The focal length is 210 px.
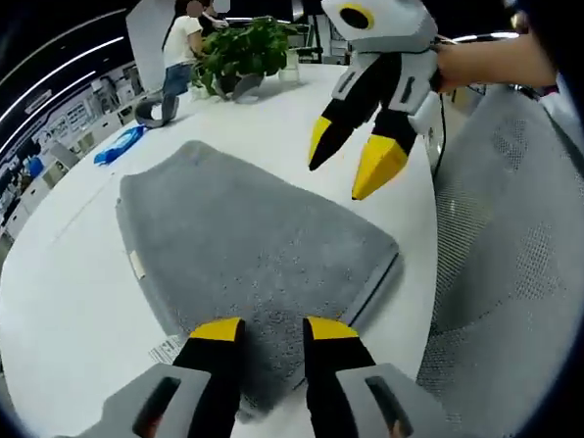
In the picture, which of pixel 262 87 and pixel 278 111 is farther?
pixel 262 87

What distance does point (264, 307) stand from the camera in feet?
0.46

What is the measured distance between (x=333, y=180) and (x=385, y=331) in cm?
17.7

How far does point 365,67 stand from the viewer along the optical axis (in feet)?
0.46

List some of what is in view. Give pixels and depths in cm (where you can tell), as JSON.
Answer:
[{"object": "grey towel", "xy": [240, 231], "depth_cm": 19.1}, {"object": "person", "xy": [181, 45]}, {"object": "small white label", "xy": [137, 266], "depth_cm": 17.3}, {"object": "white table", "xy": [64, 310]}, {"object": "blue packet", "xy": [118, 143], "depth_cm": 43.3}, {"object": "potted plant", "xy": [240, 50], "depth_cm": 47.9}]

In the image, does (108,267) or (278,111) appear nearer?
(108,267)

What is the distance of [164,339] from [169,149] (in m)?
0.38

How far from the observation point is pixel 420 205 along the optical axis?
21.2 cm

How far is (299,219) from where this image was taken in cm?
19.4

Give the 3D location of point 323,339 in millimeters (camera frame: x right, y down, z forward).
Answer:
(15, 53, 81)

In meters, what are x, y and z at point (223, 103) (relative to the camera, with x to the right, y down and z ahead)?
(-0.213, -0.374, 0.568)

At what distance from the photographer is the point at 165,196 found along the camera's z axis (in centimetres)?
23.7

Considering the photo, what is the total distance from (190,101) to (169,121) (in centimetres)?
27.9

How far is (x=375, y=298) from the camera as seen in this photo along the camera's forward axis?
14.6 centimetres

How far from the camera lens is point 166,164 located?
0.29m

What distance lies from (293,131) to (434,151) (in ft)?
0.84

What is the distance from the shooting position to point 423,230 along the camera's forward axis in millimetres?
187

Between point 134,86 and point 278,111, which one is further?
point 134,86
